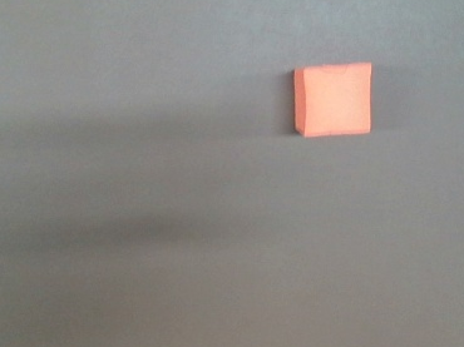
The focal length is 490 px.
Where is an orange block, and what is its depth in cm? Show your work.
Location: (335, 99)
Edges: (331, 65), (334, 136)
Apparent span = sqrt((334 - 331)**2 + (136 - 65)**2) = 71 px
Actual span ~ 6.4 cm
Distance = focal length * actual span / apparent span = 490 * 6.4 / 71 = 44.2 cm
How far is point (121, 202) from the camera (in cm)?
52.5
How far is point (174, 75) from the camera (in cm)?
48.2
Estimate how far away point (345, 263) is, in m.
0.549
